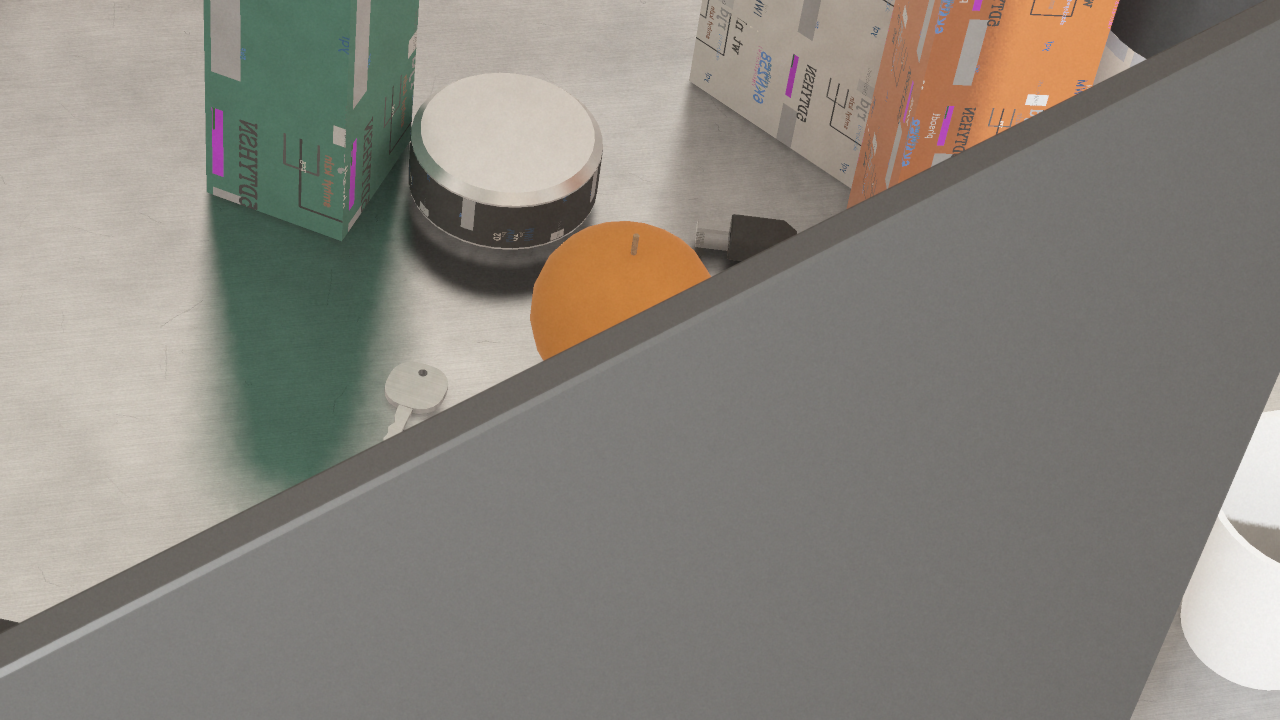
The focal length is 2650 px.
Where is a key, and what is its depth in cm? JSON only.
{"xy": [414, 392], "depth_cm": 110.4}
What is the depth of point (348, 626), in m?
0.49
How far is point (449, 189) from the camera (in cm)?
114.7
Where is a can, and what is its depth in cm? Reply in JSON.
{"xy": [504, 161], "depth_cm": 115.6}
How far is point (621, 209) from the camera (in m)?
1.19
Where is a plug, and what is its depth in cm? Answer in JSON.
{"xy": [742, 235], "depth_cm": 117.2}
